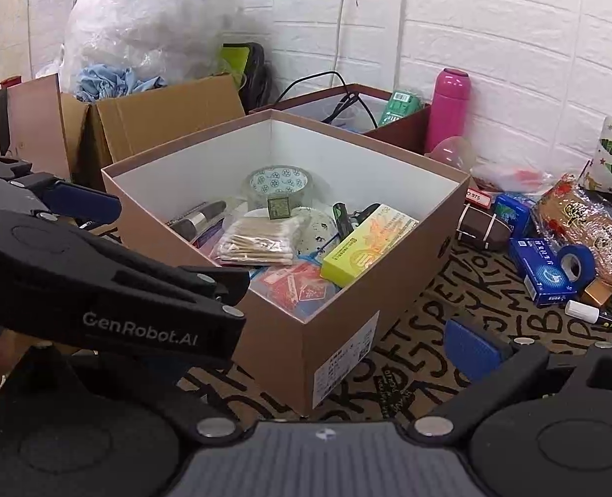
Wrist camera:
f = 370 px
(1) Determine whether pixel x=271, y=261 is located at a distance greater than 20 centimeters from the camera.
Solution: yes
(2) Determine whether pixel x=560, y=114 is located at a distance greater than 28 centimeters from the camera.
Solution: yes
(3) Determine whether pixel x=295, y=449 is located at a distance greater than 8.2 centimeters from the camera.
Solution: no
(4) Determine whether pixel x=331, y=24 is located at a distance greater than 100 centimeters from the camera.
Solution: no
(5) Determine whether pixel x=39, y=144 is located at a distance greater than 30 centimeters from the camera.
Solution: yes
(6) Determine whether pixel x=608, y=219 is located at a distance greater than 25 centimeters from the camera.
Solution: yes
